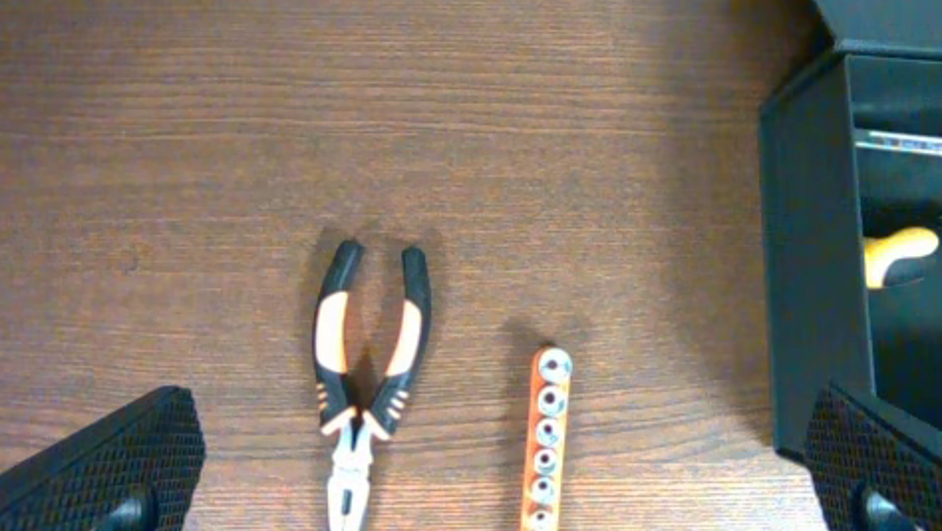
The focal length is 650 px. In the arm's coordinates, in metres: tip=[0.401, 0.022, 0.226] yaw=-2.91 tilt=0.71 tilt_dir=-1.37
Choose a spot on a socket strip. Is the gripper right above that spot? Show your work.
Socket strip: pixel (553, 364)
Where the gripper would land: (492, 373)
Gap right in the image ~ 0.029 m
Gap up in the image ~ 0.005 m
Image right, in the arm's axes = (cos(yaw), sin(yaw)) = (cos(-2.91), sin(-2.91)) = (-0.973, -0.230)
Image up, in the arm's axes = (-sin(yaw), cos(yaw)) = (0.230, -0.973)
Move = gap right * image right + gap up * image up = 0.029 * (-0.973, -0.230) + 0.005 * (0.230, -0.973) = (-0.027, -0.012) m
Target = tip + move = (0.401, 0.022) + (-0.027, -0.012) = (0.374, 0.010) m
Distance to move = sqrt((-0.027)**2 + (-0.012)**2) = 0.030 m
Lined up (within 0.02 m)? 0.030 >= 0.02, so no
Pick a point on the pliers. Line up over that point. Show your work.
Pliers: pixel (362, 424)
Where the gripper would land: (492, 373)
Gap right in the image ~ -0.061 m
Gap up in the image ~ -0.024 m
Image right, in the arm's axes = (cos(yaw), sin(yaw)) = (cos(-2.91), sin(-2.91)) = (-0.973, -0.230)
Image up, in the arm's axes = (-sin(yaw), cos(yaw)) = (0.230, -0.973)
Move = gap right * image right + gap up * image up = -0.061 * (-0.973, -0.230) + (-0.024) * (0.230, -0.973) = (0.054, 0.037) m
Target = tip + move = (0.401, 0.022) + (0.054, 0.037) = (0.455, 0.059) m
Distance to move = sqrt(0.054**2 + 0.037**2) = 0.065 m
Lined up to begin with (within 0.02 m)? 0.065 >= 0.02, so no
